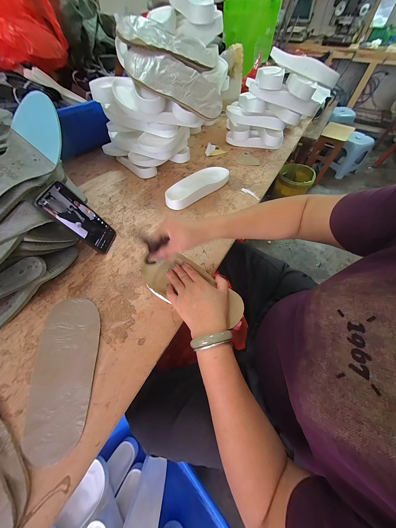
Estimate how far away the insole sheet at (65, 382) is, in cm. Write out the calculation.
Edge pixels: (74, 298), (46, 467)
True size ≈ 30.5 cm
Size in the image = sqrt((74 - 46)^2 + (467 - 298)^2) = 171 px
Focal length ≈ 170 px
Depth = focal length * true size / size in the image = 170 * 30.5 / 171 = 30.3 cm
